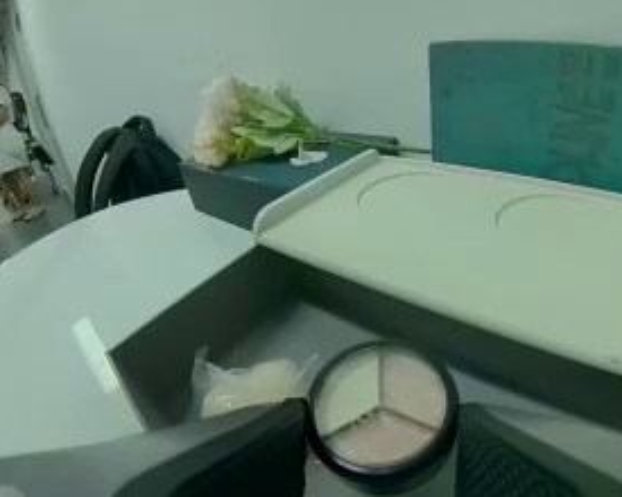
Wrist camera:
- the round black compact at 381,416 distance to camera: 107 millimeters
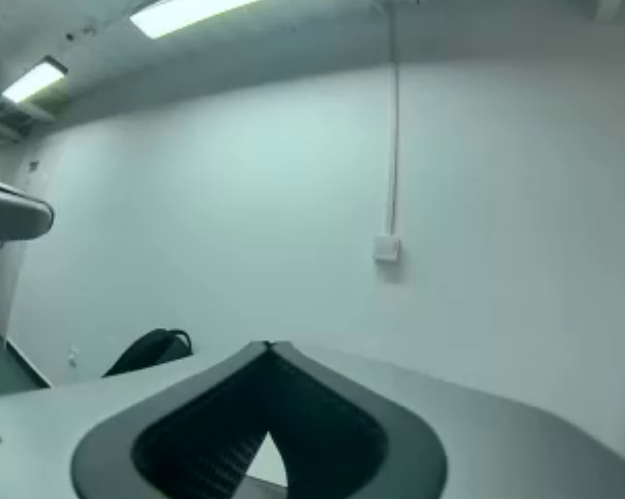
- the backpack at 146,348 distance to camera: 1193 millimeters
